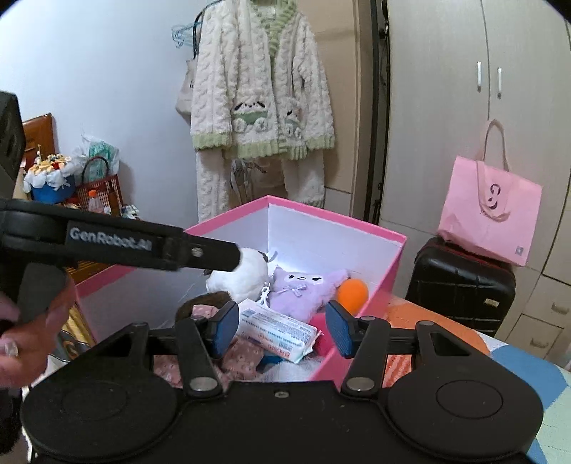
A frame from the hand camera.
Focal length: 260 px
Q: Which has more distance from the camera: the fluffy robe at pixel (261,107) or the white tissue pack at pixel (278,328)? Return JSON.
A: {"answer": "fluffy robe"}
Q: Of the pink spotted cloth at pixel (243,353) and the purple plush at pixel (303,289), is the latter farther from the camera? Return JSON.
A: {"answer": true}
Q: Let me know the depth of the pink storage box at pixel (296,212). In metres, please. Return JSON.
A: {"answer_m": 0.355}
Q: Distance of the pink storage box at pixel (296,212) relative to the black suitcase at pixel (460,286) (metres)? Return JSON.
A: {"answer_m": 0.590}
